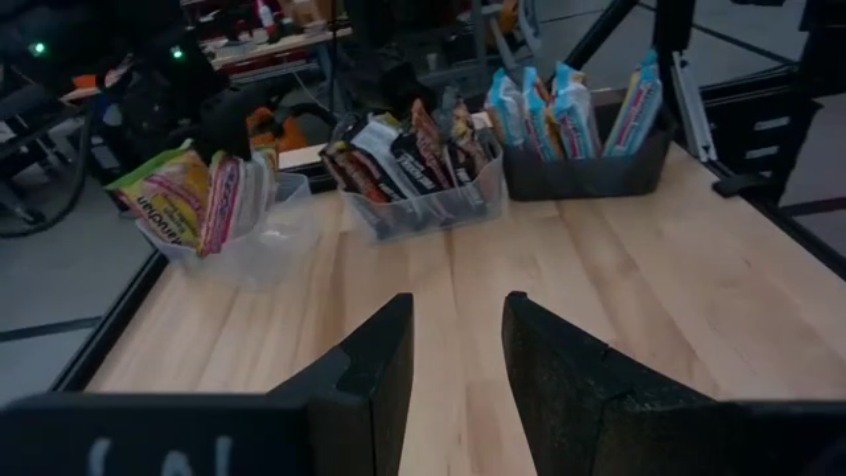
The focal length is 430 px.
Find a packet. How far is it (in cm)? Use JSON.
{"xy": [641, 103], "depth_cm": 46.2}
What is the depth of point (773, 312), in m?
0.35
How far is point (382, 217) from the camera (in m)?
0.51
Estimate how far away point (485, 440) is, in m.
0.31
